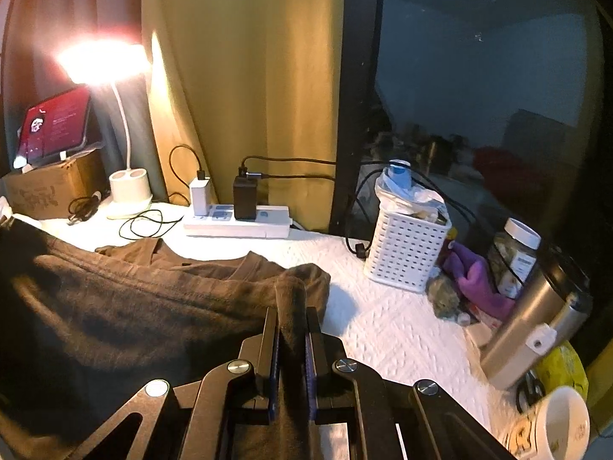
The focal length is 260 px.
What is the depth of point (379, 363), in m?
0.26
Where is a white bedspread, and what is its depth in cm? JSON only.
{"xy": [390, 329], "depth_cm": 29.4}
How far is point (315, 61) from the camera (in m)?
0.26
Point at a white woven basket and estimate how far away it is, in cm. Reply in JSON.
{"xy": [406, 245], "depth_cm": 31.5}
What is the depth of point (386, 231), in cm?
31.7
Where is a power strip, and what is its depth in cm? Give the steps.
Position in the image: (272, 222)
Edge pixels: (183, 219), (290, 222)
Span in pixels = sqrt((290 - 183)**2 + (222 - 219)**2) = 107 px
True span ~ 18.6 cm
Distance = focal length * true span / span in pixels = 260 * 18.6 / 107 = 45.2 cm
